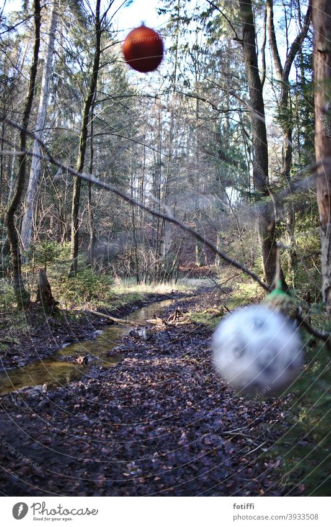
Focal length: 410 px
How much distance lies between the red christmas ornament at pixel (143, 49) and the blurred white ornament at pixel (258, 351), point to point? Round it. ~34 cm
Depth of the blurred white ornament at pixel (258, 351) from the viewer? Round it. ~36 cm
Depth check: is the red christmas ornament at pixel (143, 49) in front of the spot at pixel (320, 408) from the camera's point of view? No
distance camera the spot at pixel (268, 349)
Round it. ~35 cm
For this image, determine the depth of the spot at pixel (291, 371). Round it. ~35 cm
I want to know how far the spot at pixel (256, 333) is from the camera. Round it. ~36 cm
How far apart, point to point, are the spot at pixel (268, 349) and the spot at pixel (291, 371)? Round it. ~3 cm
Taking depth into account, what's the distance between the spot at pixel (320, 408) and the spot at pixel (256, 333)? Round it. ~8 cm
